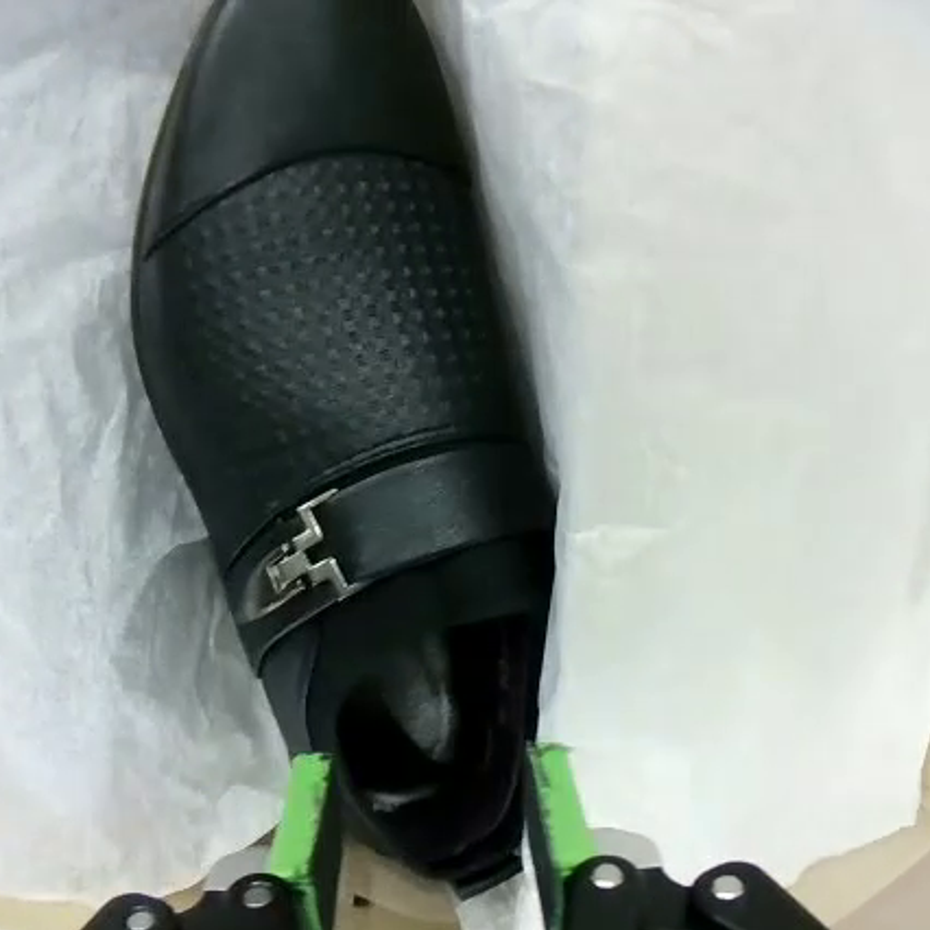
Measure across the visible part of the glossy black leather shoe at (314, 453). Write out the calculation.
Real size ≈ 8.1 cm
Opposite edges: (190, 485), (525, 401)
Apparent size = √((525 − 190)² + (485 − 401)²) = 345 px
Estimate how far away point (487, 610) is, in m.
0.17
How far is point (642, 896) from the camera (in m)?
0.10
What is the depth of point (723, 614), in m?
0.19
